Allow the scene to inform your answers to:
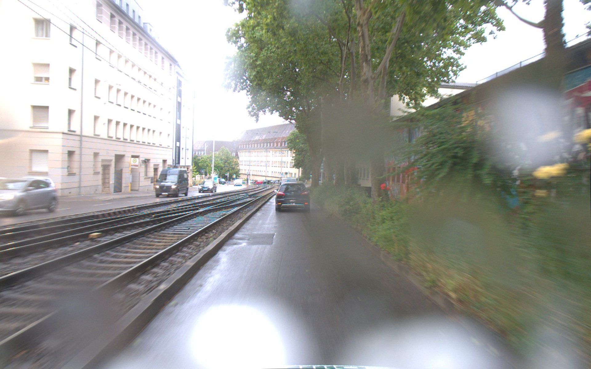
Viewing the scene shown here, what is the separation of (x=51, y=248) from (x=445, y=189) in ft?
26.5

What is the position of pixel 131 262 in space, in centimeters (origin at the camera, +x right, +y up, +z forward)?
(-314, -144, 924)

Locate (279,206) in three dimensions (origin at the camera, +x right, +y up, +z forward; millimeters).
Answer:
(-1044, -1211, 24854)

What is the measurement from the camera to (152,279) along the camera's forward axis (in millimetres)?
7563

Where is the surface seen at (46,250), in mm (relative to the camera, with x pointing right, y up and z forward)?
(-5250, -1361, 10284)

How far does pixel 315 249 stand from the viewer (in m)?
10.7

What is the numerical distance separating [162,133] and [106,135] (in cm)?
1926

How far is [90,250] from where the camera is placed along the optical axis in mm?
9944

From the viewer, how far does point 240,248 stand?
35.5 feet

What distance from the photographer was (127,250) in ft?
35.1

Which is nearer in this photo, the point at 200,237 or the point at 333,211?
the point at 200,237

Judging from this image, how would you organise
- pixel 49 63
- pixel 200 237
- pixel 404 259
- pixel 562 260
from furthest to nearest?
pixel 49 63
pixel 200 237
pixel 404 259
pixel 562 260

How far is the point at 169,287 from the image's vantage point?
6.15 metres

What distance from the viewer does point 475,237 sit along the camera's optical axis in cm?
564

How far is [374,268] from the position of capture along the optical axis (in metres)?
8.43

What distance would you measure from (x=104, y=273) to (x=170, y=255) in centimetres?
175

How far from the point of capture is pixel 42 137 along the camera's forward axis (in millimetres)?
35131

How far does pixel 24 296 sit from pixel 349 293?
4.18 meters

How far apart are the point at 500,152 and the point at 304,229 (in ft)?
26.2

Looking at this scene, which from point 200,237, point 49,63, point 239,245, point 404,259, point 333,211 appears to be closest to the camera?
point 404,259

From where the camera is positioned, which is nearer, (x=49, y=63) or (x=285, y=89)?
(x=49, y=63)

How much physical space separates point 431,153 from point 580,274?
541 cm

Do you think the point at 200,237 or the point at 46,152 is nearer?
the point at 200,237
